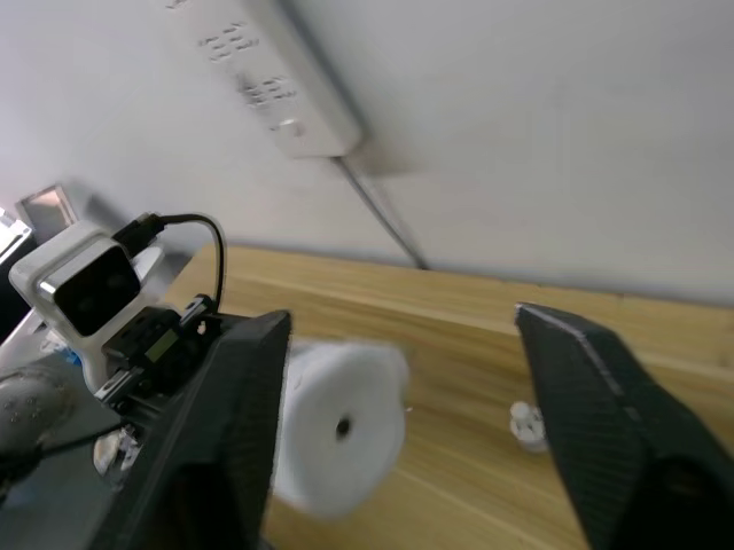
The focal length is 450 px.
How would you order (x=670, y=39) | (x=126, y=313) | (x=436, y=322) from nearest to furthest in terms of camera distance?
(x=670, y=39), (x=126, y=313), (x=436, y=322)

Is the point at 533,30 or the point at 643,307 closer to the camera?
the point at 533,30

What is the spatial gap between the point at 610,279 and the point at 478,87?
0.631 feet

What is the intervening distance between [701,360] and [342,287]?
361mm

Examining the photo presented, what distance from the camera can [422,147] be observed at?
0.339m

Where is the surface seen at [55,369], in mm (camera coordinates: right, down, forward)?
(-203, 63, 290)

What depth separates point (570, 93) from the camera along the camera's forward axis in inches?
9.60

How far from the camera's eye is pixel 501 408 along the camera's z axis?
36.5cm

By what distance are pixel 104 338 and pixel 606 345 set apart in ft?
0.789

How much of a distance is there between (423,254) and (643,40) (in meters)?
0.291

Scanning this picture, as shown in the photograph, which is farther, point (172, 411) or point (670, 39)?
point (670, 39)

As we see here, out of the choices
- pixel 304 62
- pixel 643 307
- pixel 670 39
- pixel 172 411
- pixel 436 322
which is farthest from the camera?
pixel 436 322

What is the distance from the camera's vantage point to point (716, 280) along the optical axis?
30.2cm

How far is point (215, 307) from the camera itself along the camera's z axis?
0.891 ft

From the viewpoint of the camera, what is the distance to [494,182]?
0.331 m

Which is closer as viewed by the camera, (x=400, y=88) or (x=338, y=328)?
(x=400, y=88)

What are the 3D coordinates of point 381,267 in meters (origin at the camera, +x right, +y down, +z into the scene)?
(0.018, -0.007, 0.542)

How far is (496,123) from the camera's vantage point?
286mm

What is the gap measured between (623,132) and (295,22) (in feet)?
0.704

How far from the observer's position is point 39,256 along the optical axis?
21.5 centimetres

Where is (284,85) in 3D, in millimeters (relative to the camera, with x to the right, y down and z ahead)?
(-55, -128, 304)

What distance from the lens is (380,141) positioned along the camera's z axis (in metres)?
0.356

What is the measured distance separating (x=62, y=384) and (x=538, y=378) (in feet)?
1.038
